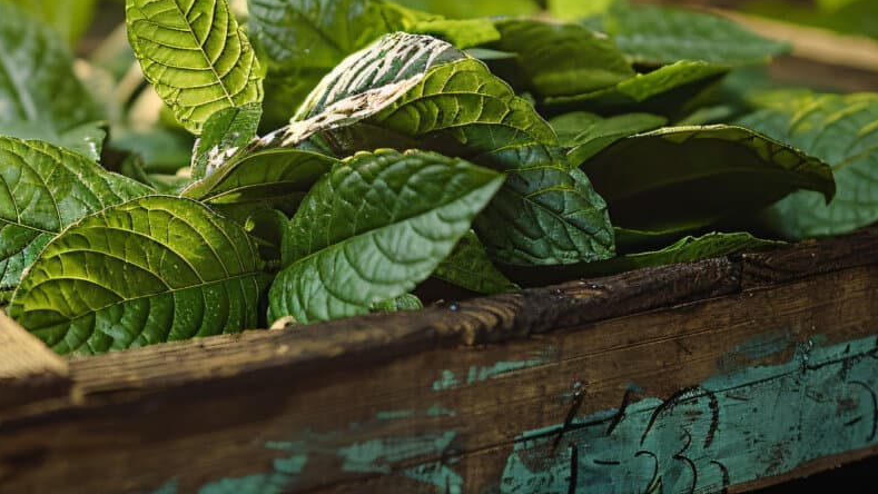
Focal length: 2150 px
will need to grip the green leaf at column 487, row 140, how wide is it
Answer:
~47 mm
